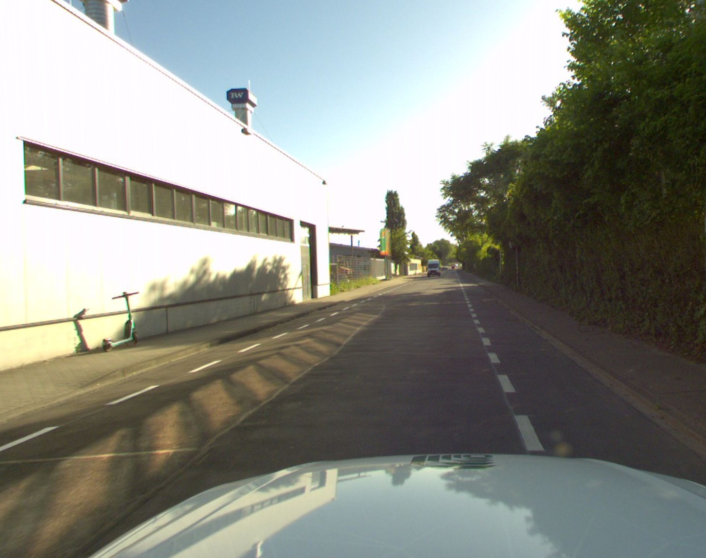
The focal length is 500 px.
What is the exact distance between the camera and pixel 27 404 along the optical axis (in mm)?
7958

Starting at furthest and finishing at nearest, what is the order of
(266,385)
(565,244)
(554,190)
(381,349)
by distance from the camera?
(565,244)
(554,190)
(381,349)
(266,385)

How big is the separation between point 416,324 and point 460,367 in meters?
5.28

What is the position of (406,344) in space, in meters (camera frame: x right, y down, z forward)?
(1.09, 1.22, 9.44)

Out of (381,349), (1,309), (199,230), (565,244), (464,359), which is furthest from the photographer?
(199,230)

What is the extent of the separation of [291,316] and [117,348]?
7414 millimetres

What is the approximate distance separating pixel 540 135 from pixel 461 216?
76.5 feet

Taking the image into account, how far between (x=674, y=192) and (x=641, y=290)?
2.49m

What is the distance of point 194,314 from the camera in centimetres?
1649

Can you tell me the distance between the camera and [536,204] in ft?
44.4

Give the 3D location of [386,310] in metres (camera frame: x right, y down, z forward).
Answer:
(1.25, 1.01, 16.64)

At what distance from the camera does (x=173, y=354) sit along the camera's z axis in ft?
37.6

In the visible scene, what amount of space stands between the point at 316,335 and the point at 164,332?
17.9 ft

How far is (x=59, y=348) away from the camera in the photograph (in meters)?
11.4

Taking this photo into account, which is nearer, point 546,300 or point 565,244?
point 565,244

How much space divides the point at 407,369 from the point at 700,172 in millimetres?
4834

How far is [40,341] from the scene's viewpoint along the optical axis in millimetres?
10915

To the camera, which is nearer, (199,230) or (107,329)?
(107,329)

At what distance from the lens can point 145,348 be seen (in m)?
12.0

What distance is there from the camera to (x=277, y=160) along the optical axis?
79.0ft

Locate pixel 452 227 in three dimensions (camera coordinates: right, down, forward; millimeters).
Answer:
(7430, -3696, 35430)

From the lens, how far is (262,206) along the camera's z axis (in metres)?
22.2
